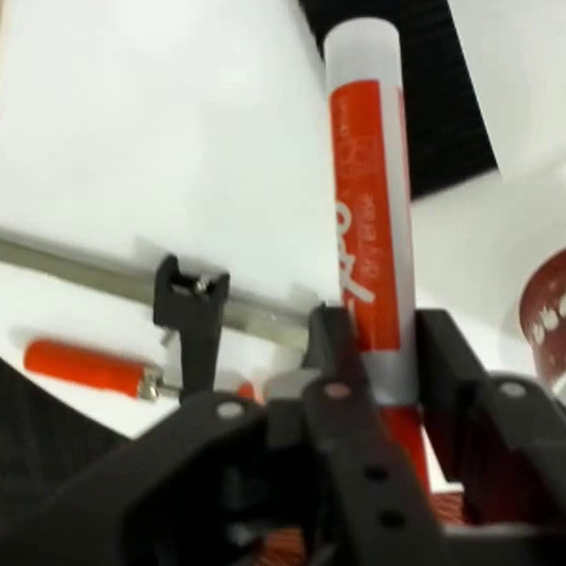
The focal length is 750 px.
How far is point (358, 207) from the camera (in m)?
0.165
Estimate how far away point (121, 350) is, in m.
0.508
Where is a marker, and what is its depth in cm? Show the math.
Position in the image: (369, 212)
Edge pixels: (337, 256), (412, 251)
Size in the image = sqrt((412 - 337)^2 + (256 - 251)^2) = 75 px
Actual size: about 1.6 cm
Depth = focal length * actual size / size in the image = 750 * 1.6 / 75 = 16.0 cm
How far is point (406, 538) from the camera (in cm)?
8.5
